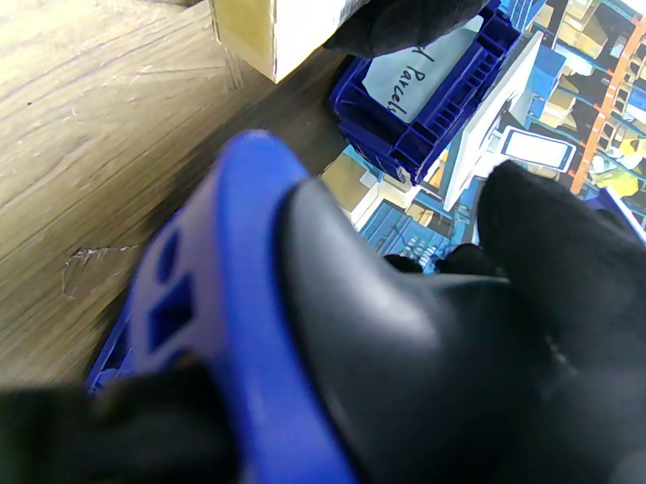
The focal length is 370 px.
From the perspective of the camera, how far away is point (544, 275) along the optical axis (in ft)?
0.262

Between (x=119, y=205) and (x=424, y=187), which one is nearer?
(x=119, y=205)

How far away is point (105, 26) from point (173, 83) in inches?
2.32

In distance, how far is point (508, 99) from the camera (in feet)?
2.612

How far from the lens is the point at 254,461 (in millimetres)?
56

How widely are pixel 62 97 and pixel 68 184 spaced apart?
59mm

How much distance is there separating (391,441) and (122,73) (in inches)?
9.08

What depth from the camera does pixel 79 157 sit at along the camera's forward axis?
22.7cm

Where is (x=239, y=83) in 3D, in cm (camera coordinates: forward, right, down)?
(30.2, -6.6, -12.7)

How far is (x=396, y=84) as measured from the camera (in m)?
0.416

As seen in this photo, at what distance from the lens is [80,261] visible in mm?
291

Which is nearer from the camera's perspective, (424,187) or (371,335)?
(371,335)

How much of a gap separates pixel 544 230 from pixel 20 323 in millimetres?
339

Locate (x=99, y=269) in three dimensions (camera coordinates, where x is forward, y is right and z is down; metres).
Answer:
(0.318, -0.179, 0.022)

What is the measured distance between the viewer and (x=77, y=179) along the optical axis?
9.34 inches

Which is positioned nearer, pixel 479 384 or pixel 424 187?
pixel 479 384

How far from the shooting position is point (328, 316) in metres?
0.066
